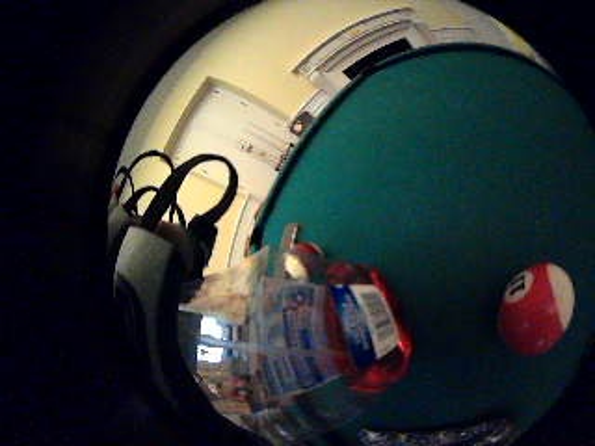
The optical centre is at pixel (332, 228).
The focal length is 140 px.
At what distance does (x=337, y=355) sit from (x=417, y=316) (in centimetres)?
9.5

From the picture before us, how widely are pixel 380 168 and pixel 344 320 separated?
213 mm

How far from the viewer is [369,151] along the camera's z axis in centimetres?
24.3

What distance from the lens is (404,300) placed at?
4.97 inches

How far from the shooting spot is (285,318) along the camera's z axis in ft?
0.230

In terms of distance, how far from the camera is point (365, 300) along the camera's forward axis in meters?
0.102

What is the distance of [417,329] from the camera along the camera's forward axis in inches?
4.08

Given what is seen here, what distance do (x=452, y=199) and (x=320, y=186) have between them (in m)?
0.286

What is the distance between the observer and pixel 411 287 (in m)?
0.126

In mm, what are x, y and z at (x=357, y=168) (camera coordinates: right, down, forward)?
(46, -114, 253)

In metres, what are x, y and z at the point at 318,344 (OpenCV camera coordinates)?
(-0.008, 0.066, 0.064)

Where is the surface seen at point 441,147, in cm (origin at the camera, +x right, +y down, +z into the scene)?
(13.9, -10.3, 13.4)

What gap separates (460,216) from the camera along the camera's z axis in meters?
0.107

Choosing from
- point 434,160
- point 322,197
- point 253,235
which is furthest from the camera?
point 253,235

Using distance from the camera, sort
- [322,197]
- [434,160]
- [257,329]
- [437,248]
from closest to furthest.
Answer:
[257,329]
[437,248]
[434,160]
[322,197]

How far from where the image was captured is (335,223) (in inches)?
9.86

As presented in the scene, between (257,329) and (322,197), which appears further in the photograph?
(322,197)

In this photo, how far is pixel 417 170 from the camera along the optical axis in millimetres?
157

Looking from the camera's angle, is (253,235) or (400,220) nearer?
(400,220)

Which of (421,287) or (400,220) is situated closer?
(421,287)

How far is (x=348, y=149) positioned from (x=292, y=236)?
0.814ft

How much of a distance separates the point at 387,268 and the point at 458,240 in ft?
0.270

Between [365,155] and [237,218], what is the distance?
338.5 cm
